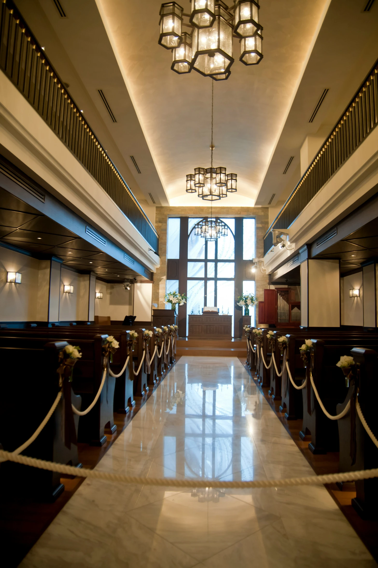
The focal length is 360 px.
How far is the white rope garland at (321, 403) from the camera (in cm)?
247.5
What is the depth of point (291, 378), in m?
3.56
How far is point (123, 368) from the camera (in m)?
3.81
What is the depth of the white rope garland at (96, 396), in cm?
260.5
